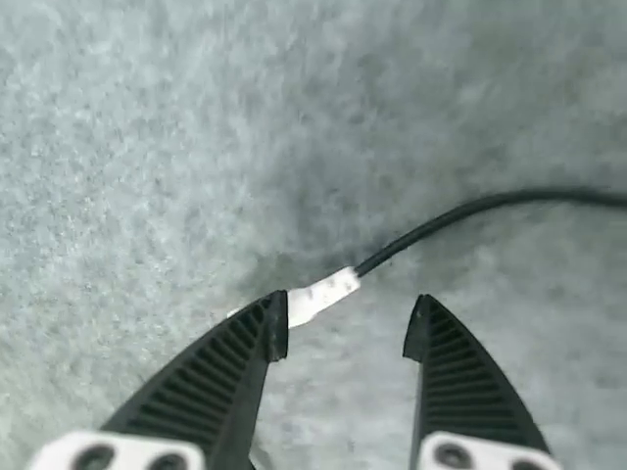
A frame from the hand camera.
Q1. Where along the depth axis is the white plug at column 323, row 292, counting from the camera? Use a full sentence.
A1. The camera depth at the white plug at column 323, row 292 is 14.6 cm.

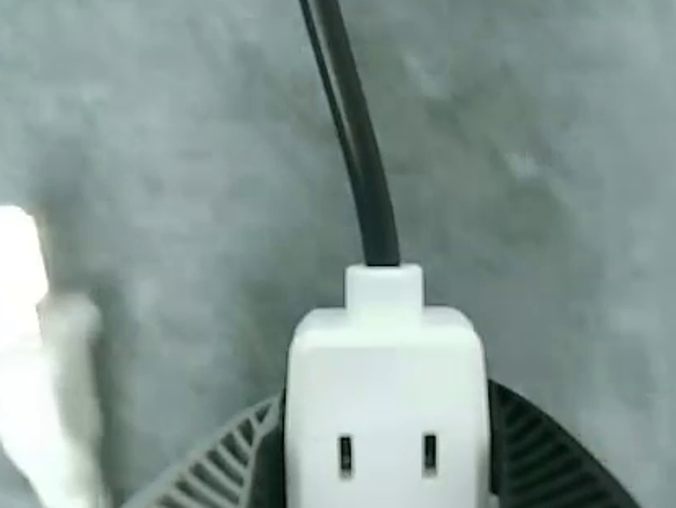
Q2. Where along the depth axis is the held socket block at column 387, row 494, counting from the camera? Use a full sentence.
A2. The camera depth at the held socket block at column 387, row 494 is 9.5 cm.

